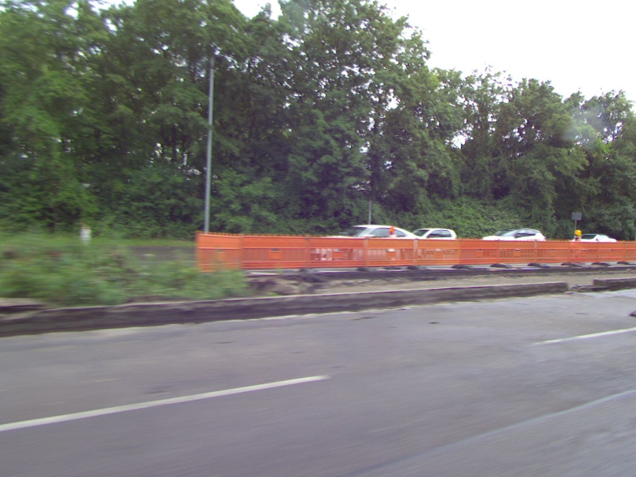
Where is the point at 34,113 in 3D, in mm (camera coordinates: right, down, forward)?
(-13092, -5587, 22713)

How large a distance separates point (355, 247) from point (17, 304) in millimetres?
10126

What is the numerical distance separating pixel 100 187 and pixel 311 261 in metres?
18.4

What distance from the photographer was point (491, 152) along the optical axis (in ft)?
158

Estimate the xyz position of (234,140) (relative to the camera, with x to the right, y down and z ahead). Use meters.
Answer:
(-4.94, -5.56, 28.55)

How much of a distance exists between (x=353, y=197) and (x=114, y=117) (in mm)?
15334

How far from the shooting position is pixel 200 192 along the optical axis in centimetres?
3060

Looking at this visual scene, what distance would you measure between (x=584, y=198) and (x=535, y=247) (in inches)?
1210

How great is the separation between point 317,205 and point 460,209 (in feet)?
41.4

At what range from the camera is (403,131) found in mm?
36193

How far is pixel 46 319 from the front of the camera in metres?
7.37

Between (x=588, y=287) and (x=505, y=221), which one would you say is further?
(x=505, y=221)

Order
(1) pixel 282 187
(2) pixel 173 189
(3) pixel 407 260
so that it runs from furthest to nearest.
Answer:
1. (1) pixel 282 187
2. (2) pixel 173 189
3. (3) pixel 407 260

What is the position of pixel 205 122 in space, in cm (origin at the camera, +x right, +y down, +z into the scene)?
(-606, -602, 2600)

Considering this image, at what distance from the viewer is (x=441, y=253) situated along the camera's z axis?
1756 centimetres

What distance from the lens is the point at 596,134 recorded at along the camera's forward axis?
40435 millimetres

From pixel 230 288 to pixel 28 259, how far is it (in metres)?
3.28

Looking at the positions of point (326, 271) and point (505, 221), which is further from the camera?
point (505, 221)

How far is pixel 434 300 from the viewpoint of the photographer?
1052 cm

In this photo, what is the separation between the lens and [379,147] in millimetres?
31712

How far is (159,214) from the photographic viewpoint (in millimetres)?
26867

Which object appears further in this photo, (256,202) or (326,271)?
(256,202)

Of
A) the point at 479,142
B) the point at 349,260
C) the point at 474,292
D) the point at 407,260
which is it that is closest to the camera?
the point at 474,292
